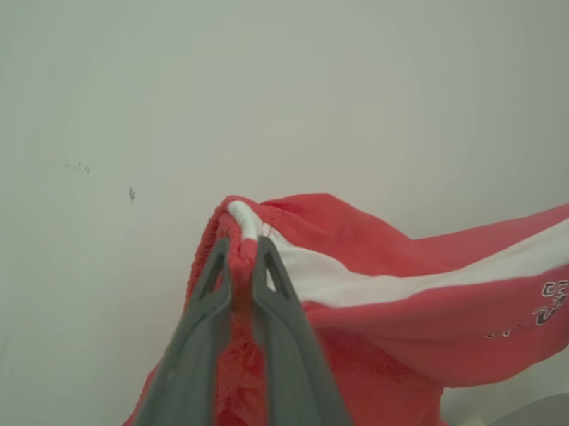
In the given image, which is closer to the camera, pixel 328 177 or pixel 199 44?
pixel 199 44

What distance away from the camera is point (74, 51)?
20.5 cm

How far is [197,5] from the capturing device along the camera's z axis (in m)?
0.238

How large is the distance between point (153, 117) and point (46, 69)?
7.1 centimetres

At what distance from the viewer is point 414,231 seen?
0.421 m

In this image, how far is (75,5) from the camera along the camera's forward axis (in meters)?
0.201

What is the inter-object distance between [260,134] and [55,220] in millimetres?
169

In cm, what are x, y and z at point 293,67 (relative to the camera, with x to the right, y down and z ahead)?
(0.6, -11.7, 28.8)

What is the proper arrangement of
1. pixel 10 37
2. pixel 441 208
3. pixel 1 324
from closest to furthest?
pixel 10 37 → pixel 1 324 → pixel 441 208

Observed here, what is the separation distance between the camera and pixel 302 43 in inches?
11.31

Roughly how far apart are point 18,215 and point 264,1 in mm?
233

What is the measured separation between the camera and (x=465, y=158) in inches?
17.85

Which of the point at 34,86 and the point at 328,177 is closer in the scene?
the point at 34,86

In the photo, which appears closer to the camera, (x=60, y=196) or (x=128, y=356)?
(x=60, y=196)

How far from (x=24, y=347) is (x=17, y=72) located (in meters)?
0.194

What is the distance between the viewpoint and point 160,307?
0.906ft

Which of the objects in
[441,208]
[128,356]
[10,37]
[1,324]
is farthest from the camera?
[441,208]

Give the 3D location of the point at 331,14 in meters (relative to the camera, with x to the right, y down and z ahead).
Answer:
(0.036, -0.161, 0.295)

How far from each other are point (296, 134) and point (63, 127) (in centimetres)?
18.0

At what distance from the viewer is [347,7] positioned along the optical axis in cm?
31.2

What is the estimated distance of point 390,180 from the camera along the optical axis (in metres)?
0.379

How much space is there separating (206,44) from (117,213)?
13.8 cm

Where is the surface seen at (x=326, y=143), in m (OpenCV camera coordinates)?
(0.036, -0.063, 0.323)
